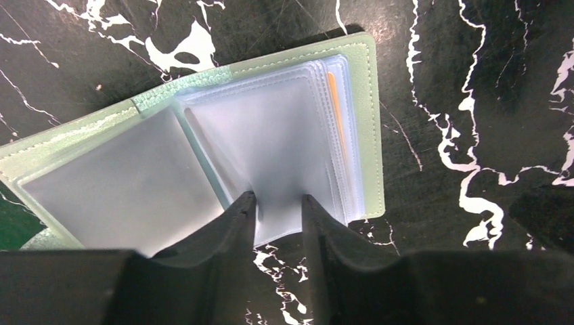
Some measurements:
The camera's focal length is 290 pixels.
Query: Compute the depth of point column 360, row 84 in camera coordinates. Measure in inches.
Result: Approximately 5.0 in.
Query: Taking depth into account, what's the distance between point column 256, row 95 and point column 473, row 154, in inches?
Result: Straight line: 4.5 in.
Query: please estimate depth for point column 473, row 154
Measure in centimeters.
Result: About 15.0 cm.
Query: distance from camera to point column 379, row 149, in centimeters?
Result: 14.8 cm, roughly.
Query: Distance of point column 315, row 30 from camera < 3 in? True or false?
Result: false
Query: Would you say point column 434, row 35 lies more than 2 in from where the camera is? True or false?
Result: true
